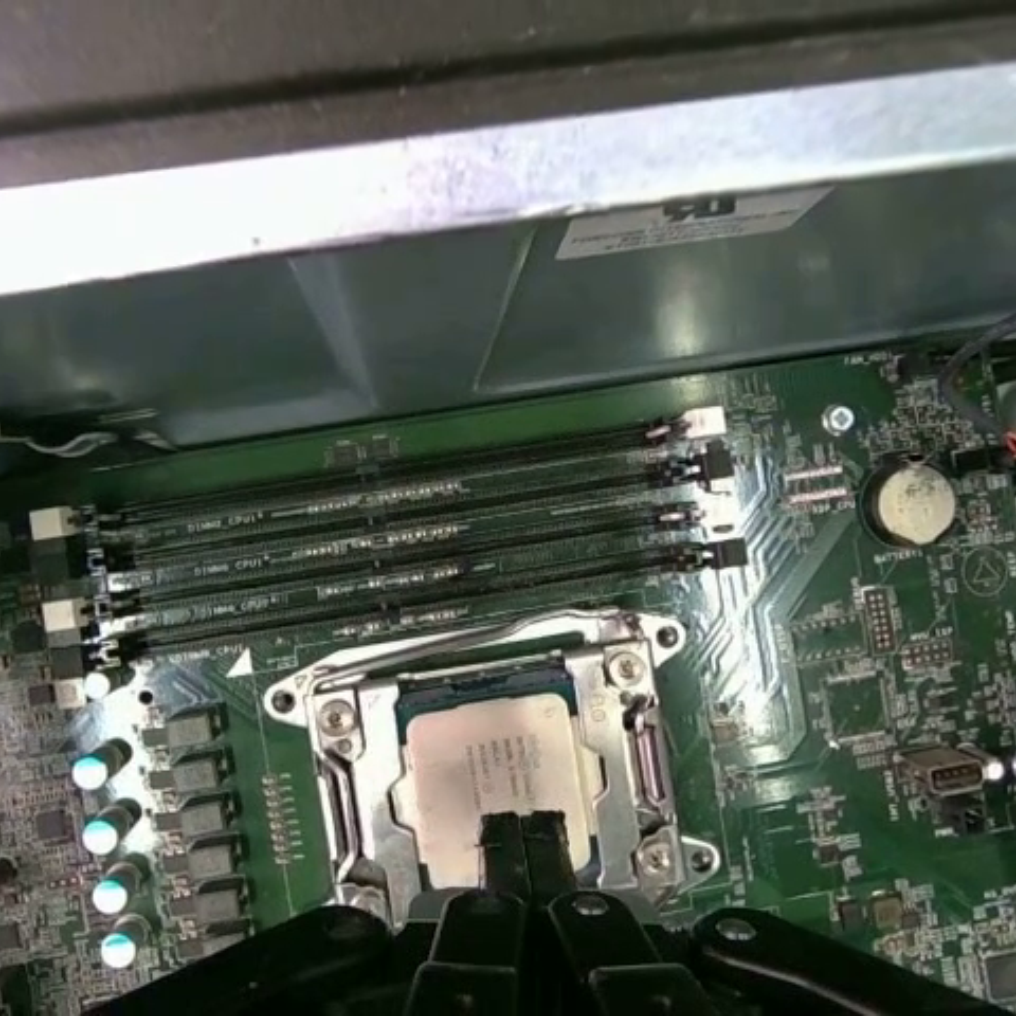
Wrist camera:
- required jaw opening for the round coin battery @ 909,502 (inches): 0.9
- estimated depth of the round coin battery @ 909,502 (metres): 0.207
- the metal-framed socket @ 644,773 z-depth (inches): 7.9
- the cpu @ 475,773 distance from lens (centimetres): 19.7
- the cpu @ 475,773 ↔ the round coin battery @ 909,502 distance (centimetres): 12.6
